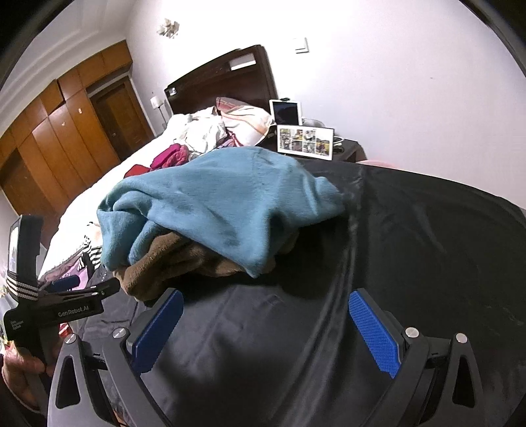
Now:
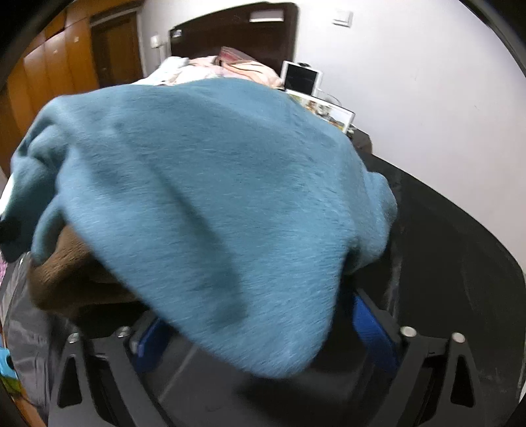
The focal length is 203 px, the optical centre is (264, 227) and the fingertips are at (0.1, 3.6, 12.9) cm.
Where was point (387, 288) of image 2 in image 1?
[345, 241]
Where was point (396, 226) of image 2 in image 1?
[352, 205]
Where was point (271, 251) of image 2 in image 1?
[247, 223]
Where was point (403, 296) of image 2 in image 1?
[359, 244]
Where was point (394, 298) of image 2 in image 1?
[351, 245]
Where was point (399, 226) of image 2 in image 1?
[356, 205]
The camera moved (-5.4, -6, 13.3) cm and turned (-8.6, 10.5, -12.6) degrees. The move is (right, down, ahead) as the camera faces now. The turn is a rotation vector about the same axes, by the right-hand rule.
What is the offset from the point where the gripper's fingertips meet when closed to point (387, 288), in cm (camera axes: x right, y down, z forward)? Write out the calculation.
Same point in image 1: (345, 241)
Lens distortion: too large to triangulate
Depth by eye ≈ 16.0 cm
Right of the camera ≈ 11.6 cm
Down from the camera ≈ 5.8 cm
Offset = (right, down, depth) − fingertips = (11.6, 5.8, 16.0) − (0.1, 3.6, 12.9) = (11.5, 2.2, 3.1) cm
If I closed now, would that point be between the fingertips? no
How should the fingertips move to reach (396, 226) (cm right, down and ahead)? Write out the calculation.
Same point in image 1: (352, 205)
Lens distortion: too large to triangulate
Depth by eye ≈ 20.3 cm
Right of the camera ≈ 15.6 cm
Down from the camera ≈ -0.1 cm
Offset = (right, down, depth) − fingertips = (15.6, -0.1, 20.3) − (0.1, 3.6, 12.9) = (15.5, -3.7, 7.4) cm
If I closed now, would that point be between the fingertips? no
